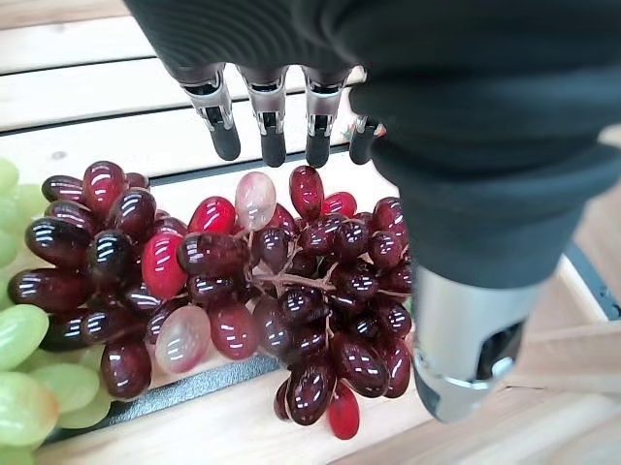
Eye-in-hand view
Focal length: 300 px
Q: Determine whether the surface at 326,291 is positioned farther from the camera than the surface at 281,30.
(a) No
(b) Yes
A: b
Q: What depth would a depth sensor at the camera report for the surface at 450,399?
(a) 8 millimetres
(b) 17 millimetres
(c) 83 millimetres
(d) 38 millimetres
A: c
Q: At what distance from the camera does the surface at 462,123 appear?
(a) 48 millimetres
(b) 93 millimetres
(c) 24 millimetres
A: a
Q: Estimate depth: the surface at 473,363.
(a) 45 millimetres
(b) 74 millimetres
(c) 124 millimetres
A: b
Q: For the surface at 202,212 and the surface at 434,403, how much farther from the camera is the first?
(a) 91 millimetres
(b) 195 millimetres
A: a
